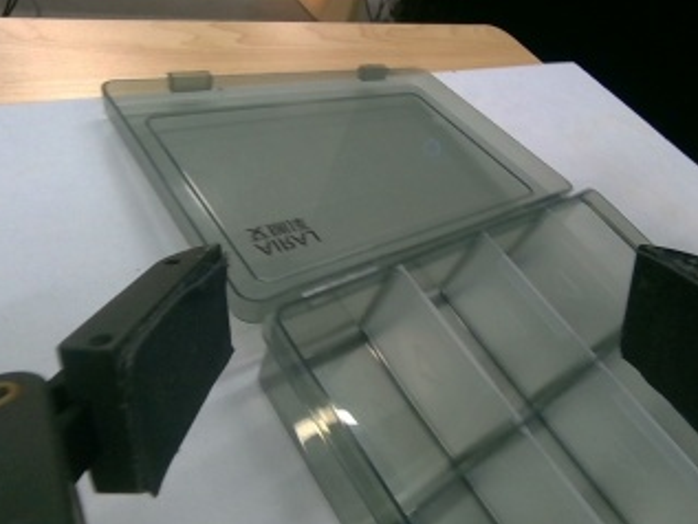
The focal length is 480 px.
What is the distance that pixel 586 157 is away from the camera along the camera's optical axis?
14.19 inches

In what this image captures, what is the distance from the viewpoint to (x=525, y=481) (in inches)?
5.65

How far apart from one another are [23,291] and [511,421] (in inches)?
6.42

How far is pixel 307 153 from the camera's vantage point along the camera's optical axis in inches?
10.06

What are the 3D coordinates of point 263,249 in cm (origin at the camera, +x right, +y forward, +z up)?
(-3.6, 20.5, 0.5)

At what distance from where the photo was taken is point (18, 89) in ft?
0.814

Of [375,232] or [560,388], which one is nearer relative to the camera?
[560,388]

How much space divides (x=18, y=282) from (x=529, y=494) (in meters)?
0.179

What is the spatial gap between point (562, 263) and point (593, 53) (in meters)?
1.001

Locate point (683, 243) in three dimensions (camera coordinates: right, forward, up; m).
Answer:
(0.240, 0.328, 0.013)

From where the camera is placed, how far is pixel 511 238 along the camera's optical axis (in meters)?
0.237

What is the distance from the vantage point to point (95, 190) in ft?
0.650

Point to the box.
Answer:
(483, 370)

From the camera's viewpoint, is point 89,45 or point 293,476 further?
point 89,45

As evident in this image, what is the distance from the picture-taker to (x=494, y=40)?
19.81 inches

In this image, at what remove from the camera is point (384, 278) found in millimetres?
164

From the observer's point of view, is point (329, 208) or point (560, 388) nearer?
point (560, 388)

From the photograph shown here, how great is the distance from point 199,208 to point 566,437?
178 mm
